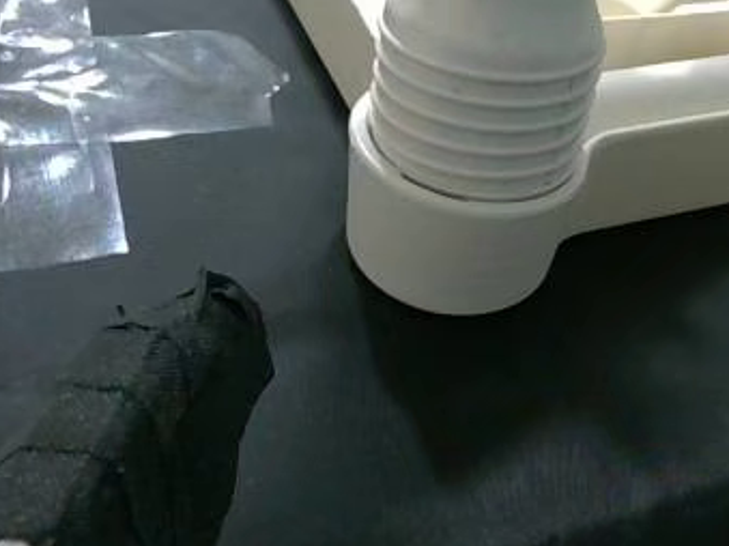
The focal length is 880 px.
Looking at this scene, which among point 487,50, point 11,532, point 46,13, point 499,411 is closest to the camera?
point 11,532

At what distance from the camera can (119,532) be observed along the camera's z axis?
0.073 meters

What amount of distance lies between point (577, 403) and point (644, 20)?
9.8 cm

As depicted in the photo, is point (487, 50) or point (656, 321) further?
point (656, 321)

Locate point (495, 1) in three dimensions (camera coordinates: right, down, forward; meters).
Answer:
(0.022, -0.045, 0.143)

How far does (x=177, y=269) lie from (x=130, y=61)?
88 mm

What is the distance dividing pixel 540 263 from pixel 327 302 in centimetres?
4.7

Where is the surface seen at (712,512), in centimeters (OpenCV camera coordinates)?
(6.9, 4.8, 17.1)

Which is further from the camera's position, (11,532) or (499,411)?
(499,411)

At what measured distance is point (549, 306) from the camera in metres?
0.201

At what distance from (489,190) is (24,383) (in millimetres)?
95

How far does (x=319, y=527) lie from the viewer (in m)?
0.159

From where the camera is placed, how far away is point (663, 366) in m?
0.191

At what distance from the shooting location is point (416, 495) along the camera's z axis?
6.46 inches

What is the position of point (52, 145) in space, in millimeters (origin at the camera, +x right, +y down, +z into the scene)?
(-78, -32, 229)

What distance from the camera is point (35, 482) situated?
0.221ft

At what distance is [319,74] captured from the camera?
263 millimetres

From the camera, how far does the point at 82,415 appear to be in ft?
0.239

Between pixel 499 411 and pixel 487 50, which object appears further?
pixel 499 411

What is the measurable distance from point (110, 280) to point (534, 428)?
0.312 feet

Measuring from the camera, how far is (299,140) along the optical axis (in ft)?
0.782

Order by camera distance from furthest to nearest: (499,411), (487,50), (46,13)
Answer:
(46,13)
(499,411)
(487,50)
